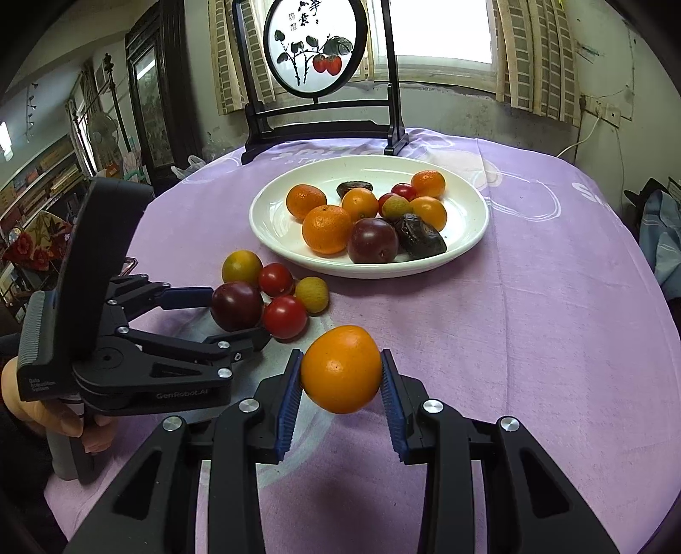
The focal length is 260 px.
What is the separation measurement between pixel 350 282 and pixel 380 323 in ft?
0.15

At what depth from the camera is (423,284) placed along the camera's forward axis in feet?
0.67

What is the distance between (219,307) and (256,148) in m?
0.53

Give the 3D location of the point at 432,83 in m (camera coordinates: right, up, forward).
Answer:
(0.355, 0.811, 0.748)

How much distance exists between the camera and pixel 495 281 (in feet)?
0.64

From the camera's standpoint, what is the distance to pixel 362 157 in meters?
0.35

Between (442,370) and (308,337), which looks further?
(308,337)

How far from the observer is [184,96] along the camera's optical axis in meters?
1.02

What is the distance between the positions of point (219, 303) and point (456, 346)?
0.17m

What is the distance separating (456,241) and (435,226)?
0.03 meters

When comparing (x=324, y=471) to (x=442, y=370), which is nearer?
(x=324, y=471)

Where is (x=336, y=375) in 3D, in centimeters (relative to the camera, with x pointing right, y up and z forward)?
(-0.2, -3.3, 9.7)

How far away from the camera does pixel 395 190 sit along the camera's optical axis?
0.27 m

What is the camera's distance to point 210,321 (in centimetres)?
20.3

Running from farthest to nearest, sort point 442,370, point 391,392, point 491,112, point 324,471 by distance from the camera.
point 491,112 > point 442,370 > point 324,471 > point 391,392

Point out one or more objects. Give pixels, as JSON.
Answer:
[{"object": "round painted panel", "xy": [315, 47]}]

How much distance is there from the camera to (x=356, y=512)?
0.10m

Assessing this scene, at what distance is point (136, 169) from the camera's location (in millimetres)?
1265
